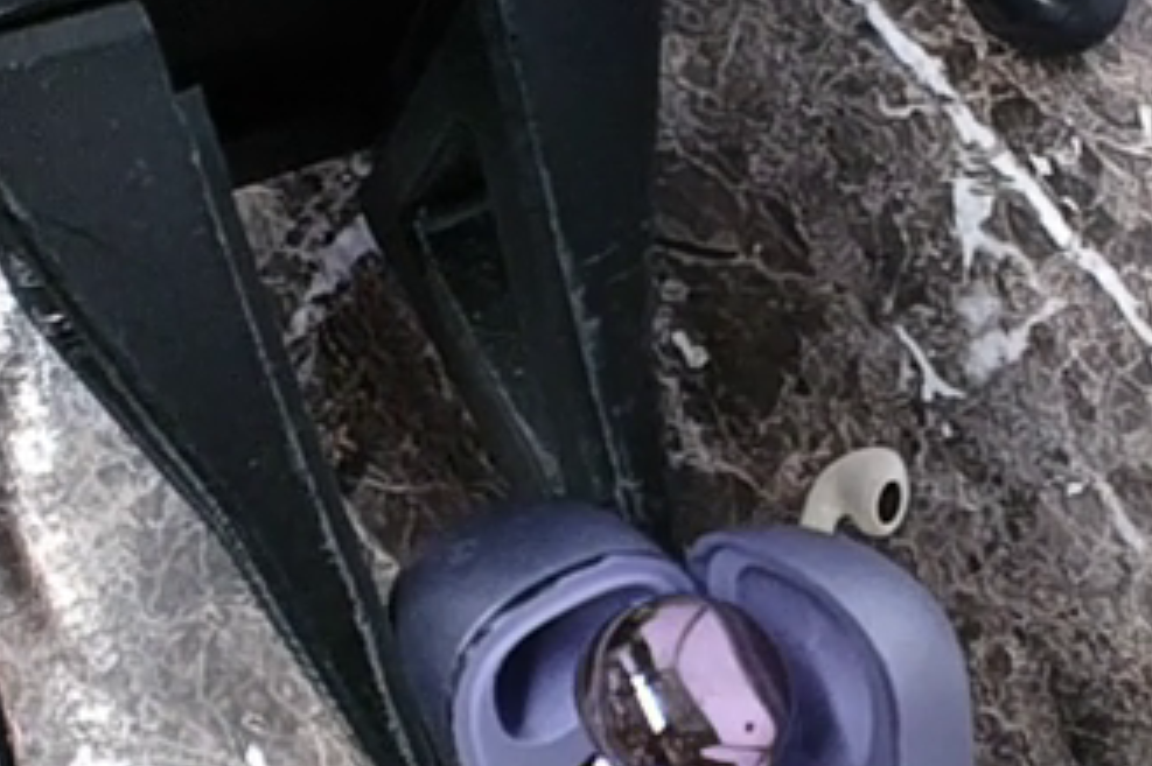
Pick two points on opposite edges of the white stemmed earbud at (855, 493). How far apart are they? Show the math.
Real size ≈ 1.7 cm
Edges: (810, 493), (908, 493)
Size in pixels = 908 - 810 = 98 px
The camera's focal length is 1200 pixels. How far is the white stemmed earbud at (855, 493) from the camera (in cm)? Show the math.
Depth = focal length * real size / size in pixels = 1200 * 1.7 / 98 = 20.8 cm
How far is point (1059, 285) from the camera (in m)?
0.241
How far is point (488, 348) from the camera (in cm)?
14.1
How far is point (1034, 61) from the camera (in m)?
0.262
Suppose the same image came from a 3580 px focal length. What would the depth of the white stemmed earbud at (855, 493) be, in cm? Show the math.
Depth = focal length * real size / size in pixels = 3580 * 1.7 / 98 = 62.1 cm
